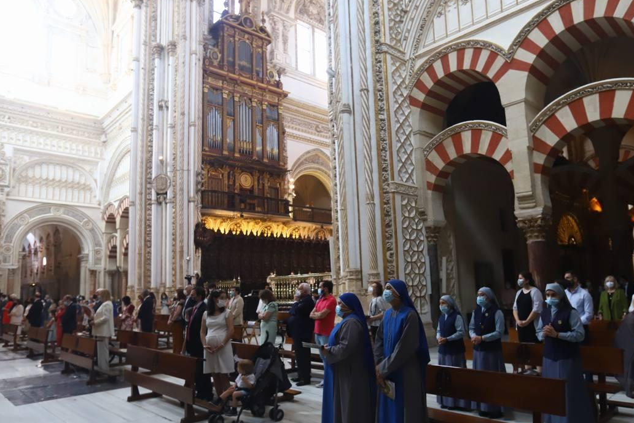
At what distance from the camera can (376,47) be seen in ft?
33.8

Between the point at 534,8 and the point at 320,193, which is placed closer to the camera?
the point at 534,8

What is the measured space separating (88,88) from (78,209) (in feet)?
20.1

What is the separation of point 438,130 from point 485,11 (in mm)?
2567

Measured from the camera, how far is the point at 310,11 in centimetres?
2256

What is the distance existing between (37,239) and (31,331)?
68.1 feet

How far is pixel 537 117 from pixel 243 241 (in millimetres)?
11143

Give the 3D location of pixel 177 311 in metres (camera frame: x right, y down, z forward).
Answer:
(-2.36, 1.70, 7.76)

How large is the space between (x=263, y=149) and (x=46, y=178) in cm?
1056

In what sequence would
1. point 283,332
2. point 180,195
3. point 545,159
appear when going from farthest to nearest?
point 180,195 > point 283,332 > point 545,159

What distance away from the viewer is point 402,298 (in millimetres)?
3345

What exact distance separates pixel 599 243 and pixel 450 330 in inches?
433

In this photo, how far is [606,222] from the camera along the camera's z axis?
34.8 feet

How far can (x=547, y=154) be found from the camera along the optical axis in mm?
8237

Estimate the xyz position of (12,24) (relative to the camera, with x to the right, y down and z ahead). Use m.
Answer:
(-13.72, -8.42, 21.51)

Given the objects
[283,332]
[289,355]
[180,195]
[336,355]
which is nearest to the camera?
[336,355]

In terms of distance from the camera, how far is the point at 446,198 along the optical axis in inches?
433

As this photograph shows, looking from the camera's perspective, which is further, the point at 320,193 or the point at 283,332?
the point at 320,193

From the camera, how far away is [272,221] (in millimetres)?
17711

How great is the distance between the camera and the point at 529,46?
8518 millimetres

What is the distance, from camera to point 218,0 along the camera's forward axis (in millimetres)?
19496

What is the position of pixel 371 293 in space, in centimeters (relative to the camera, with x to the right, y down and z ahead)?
(82, 123, 672)

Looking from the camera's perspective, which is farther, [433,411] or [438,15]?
[438,15]
